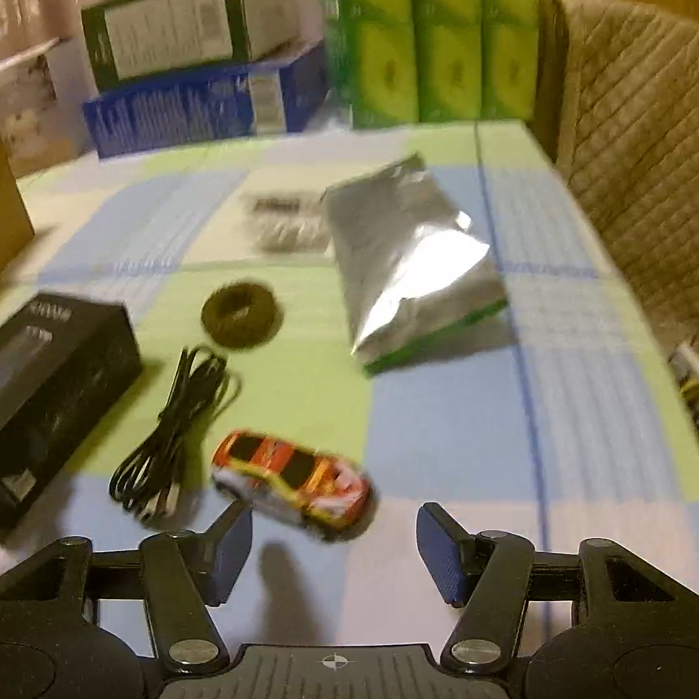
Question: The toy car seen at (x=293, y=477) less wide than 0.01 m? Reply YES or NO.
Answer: NO

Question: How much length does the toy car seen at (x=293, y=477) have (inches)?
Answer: 2.6 in

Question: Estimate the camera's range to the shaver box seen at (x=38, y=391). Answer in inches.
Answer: 7.4 in

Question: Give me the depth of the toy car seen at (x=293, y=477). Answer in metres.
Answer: 0.178 m

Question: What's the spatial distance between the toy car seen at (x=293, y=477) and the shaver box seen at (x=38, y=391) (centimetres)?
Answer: 12.3 cm

